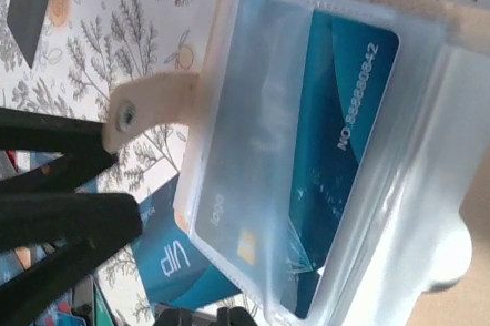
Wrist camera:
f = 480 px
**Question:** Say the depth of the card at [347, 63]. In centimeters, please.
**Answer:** 11.9 cm

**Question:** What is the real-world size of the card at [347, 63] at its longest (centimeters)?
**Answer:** 8.4 cm

